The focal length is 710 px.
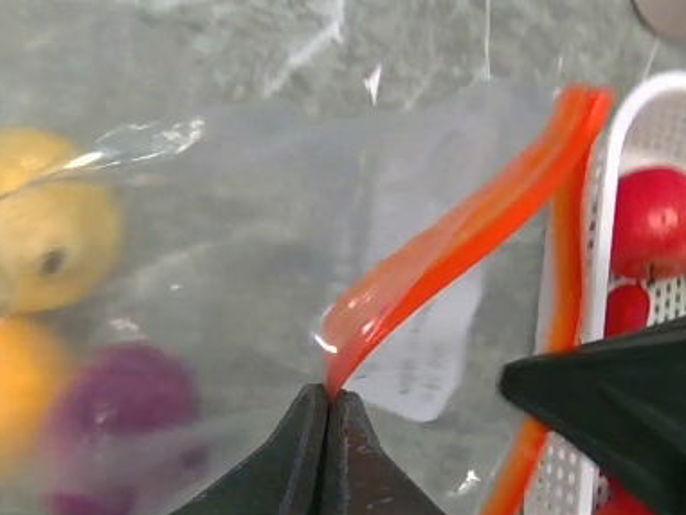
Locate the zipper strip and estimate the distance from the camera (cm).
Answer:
(465, 236), 15.7 cm

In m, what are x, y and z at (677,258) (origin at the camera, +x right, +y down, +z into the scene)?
(0.219, 0.001, 0.455)

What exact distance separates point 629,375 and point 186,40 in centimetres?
30.2

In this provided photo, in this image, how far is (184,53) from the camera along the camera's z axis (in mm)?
409

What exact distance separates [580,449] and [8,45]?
335 millimetres

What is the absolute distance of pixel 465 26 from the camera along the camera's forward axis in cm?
48.9

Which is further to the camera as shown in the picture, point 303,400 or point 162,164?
point 162,164

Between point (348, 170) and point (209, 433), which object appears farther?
point (348, 170)

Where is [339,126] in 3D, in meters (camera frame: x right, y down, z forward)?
(-0.002, -0.079, 0.441)

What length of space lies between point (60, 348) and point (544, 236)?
0.319 metres

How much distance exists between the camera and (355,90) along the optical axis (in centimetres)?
44.9

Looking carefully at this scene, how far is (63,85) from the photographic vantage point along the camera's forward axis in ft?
1.247

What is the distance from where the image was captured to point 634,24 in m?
0.553

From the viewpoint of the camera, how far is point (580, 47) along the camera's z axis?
52.8 cm

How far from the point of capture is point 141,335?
379 millimetres

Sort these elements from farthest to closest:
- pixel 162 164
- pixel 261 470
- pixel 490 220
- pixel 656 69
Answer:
pixel 656 69
pixel 162 164
pixel 490 220
pixel 261 470

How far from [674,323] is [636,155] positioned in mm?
319

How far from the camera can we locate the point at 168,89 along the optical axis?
40.2 centimetres
